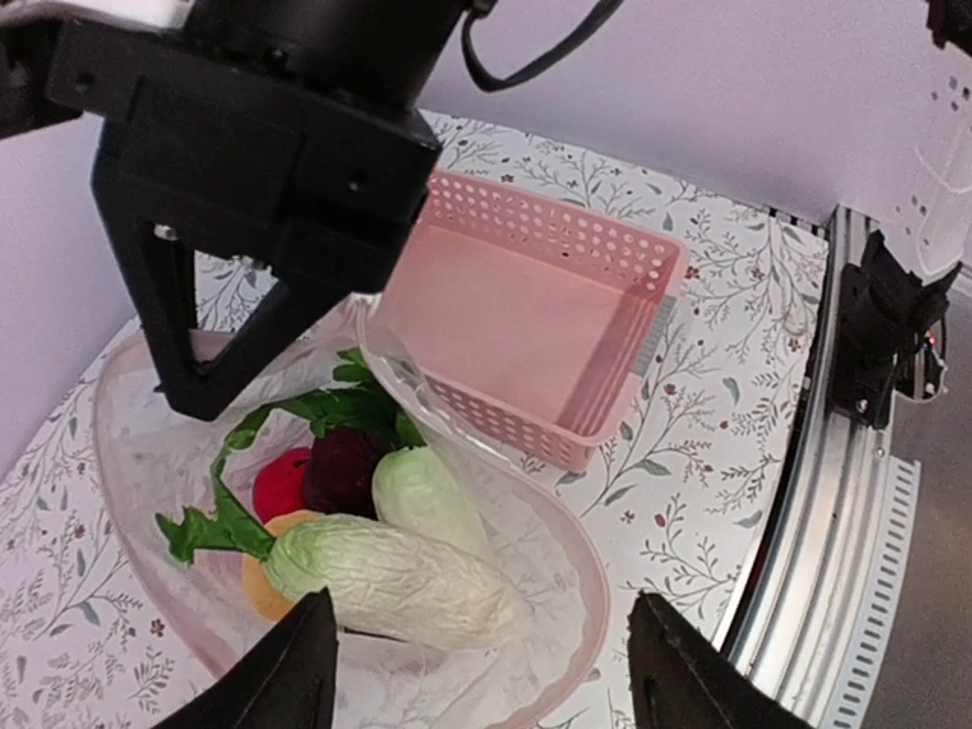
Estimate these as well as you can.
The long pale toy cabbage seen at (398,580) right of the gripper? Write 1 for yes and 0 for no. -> 0
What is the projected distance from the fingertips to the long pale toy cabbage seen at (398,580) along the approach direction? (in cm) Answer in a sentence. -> Along the gripper's pointing direction, the long pale toy cabbage seen at (398,580) lies ahead of the fingertips by 7.7 centimeters.
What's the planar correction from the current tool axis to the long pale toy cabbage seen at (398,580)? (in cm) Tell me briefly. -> You'd move 3.5 centimeters to the left and 8.1 centimeters down.
